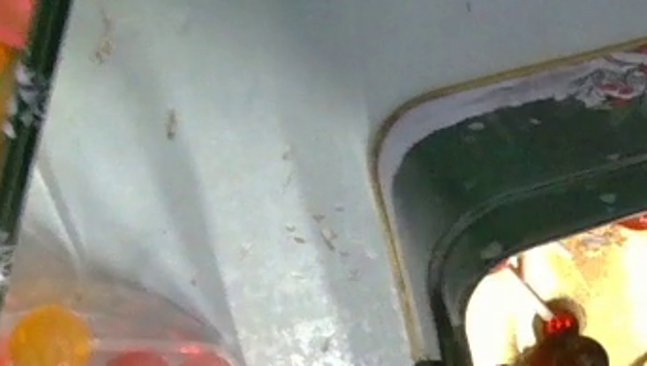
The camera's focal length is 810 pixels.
Input: What is the depth value of the point at 225,314?
[a] 27.1cm [b] 18.0cm
Output: [b] 18.0cm
Input: Quick one: depth of the point at 146,255?
[a] 17.0cm [b] 36.1cm [c] 76.7cm
Output: [a] 17.0cm
Input: How far does the point at 444,316 sit from the point at 364,129?
[a] 4.9cm [b] 9.8cm
Output: [a] 4.9cm
Input: Where along the depth axis is the point at 425,214, counting from the camera?
[a] 23.1cm [b] 14.0cm [c] 8.5cm [d] 5.1cm
Output: [b] 14.0cm
Input: Need the farther of the point at 59,251 and the point at 444,316 from the camera.
[a] the point at 59,251 [b] the point at 444,316
Output: [a] the point at 59,251
Input: Quick check: how far is the point at 425,214 from the point at 325,146?
[a] 1.7cm [b] 3.2cm [c] 5.8cm [d] 1.0cm
Output: [b] 3.2cm
Input: i need the depth for the point at 364,129
[a] 10.0cm [b] 26.8cm [c] 16.4cm [d] 43.7cm
Output: [c] 16.4cm
